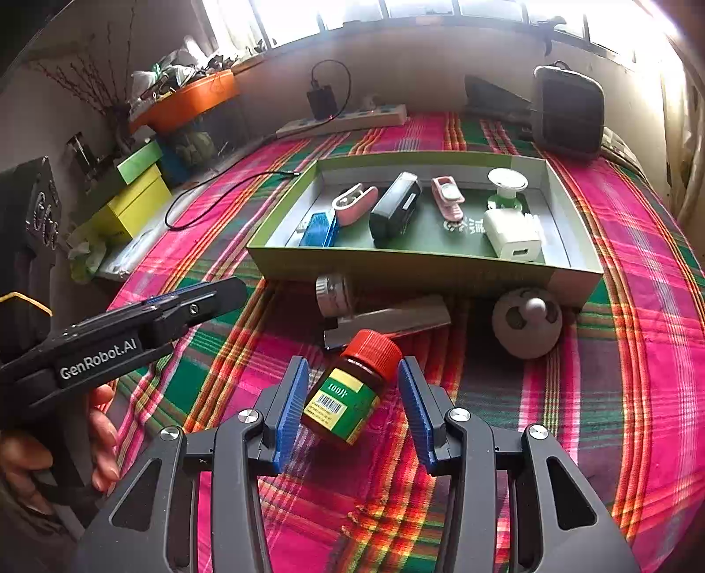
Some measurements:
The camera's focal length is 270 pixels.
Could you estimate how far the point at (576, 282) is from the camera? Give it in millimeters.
approximately 119 mm
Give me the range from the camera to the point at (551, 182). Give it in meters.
approximately 0.180 m
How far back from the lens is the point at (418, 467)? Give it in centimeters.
approximately 10.9 cm
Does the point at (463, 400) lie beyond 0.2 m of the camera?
no
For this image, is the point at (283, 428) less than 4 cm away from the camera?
no
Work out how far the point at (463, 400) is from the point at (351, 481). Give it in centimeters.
approximately 7.0 cm
